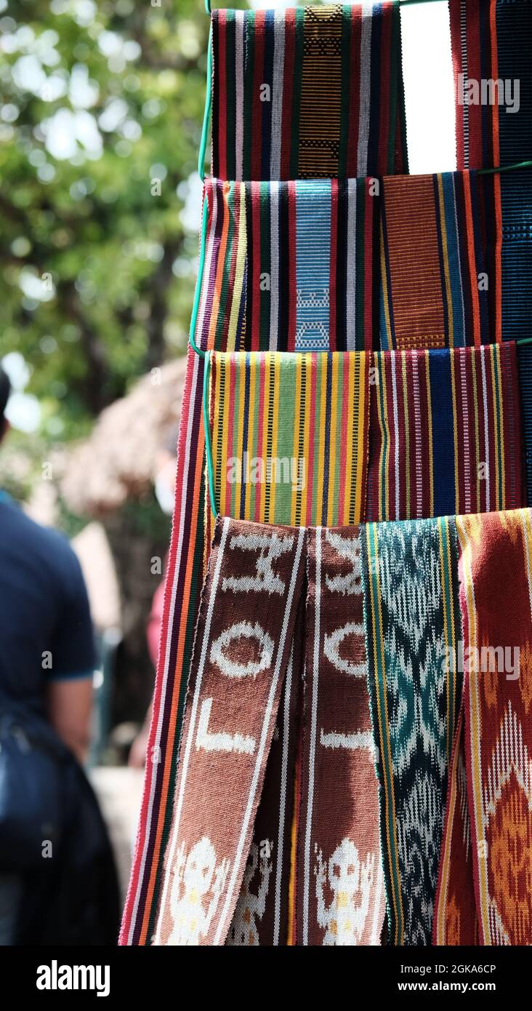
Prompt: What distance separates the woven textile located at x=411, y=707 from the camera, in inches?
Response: about 72.1in

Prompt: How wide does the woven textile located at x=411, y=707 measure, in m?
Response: about 0.100m

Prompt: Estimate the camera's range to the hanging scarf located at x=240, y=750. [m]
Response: about 1.845m

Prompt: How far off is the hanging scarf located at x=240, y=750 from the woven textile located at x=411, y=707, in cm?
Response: about 20.9cm

